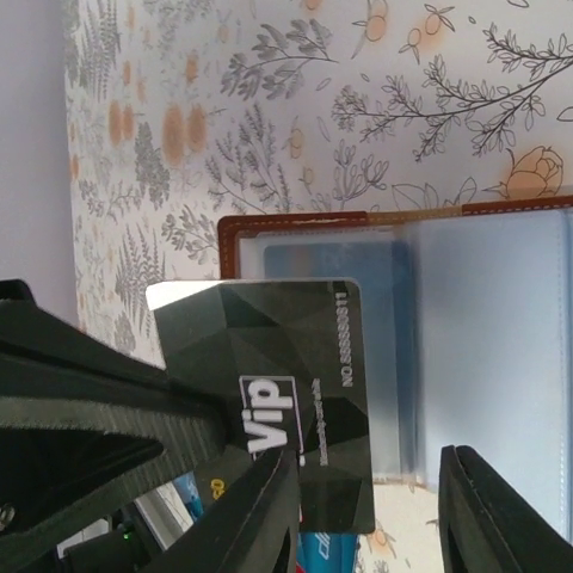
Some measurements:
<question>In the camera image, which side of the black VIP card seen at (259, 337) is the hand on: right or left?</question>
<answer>Right.</answer>
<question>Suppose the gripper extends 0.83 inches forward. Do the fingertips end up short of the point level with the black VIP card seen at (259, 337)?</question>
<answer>Yes.</answer>
